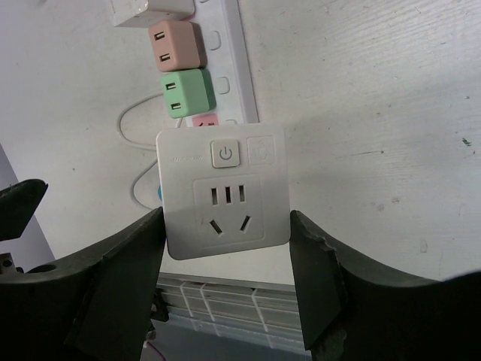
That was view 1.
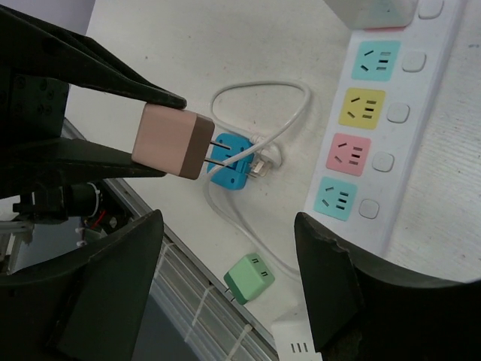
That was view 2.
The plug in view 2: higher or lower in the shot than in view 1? lower
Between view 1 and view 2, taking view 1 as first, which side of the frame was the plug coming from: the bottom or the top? the top
